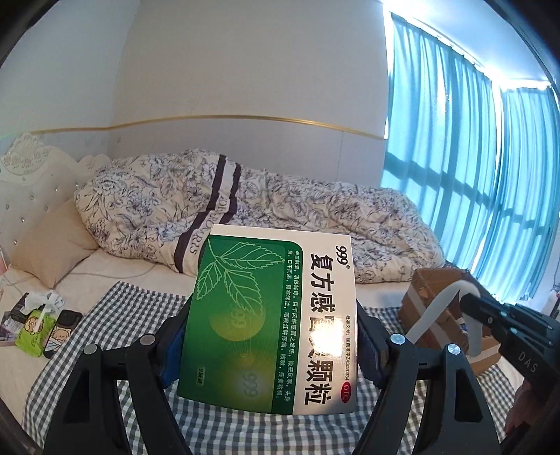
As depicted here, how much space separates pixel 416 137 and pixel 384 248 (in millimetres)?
1191

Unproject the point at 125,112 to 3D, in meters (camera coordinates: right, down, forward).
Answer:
(-1.100, -0.965, 1.133)

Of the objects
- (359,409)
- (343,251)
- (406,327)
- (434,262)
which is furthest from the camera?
(434,262)

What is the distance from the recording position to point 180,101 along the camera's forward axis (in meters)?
1.139

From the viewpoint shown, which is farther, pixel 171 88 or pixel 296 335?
pixel 171 88

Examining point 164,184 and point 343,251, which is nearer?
point 343,251

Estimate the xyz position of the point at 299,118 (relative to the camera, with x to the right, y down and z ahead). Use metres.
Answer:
(0.175, -0.764, 1.191)

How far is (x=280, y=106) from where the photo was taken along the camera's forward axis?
1.167 m

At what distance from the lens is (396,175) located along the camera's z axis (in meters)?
1.375

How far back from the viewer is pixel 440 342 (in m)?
0.298

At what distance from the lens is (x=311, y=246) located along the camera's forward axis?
0.105 meters

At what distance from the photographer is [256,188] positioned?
102.6 cm

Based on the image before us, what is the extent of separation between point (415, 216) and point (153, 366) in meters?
1.089

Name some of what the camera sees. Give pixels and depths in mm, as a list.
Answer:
- green-and-white medicine box (273, 322): 84 mm
- checked cloth (105, 326): 364 mm

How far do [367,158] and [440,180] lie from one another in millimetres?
771

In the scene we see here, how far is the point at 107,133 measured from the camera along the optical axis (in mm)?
1166

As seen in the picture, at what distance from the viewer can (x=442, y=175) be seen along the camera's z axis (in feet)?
4.413

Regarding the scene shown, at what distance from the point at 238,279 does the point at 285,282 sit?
21 mm
